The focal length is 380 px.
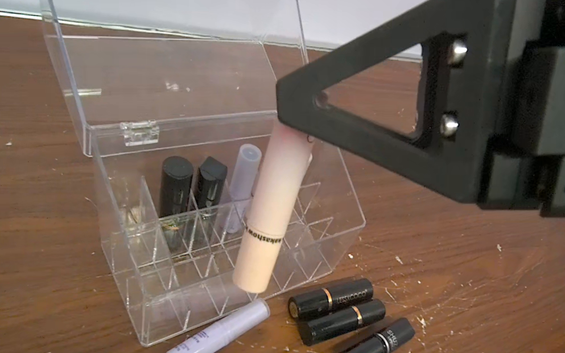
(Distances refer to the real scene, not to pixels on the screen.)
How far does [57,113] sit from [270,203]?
296mm

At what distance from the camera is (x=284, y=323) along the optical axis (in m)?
0.305

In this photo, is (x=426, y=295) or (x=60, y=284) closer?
(x=60, y=284)

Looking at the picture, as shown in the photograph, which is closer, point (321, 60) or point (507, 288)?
point (321, 60)

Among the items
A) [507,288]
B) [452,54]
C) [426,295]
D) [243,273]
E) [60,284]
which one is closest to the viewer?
[452,54]

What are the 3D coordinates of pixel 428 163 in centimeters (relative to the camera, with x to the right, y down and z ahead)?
(5.1, -0.3, 13.5)

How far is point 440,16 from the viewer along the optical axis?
127 mm

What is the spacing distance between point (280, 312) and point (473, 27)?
0.248m

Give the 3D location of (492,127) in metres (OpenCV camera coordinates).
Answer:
(0.067, -0.014, 0.124)

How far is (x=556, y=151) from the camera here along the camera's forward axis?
108 millimetres

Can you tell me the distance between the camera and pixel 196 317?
27.2 cm

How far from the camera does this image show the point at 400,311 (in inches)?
13.85

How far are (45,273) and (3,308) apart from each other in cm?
3.3

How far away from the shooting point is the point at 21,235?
0.945 ft

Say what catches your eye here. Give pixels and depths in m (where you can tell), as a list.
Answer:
- beige-pink lipstick (268, 221): 0.171 m
- organizer (119, 232)

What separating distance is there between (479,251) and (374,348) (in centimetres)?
23.2

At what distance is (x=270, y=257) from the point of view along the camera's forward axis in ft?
0.583

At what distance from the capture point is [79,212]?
1.037 feet
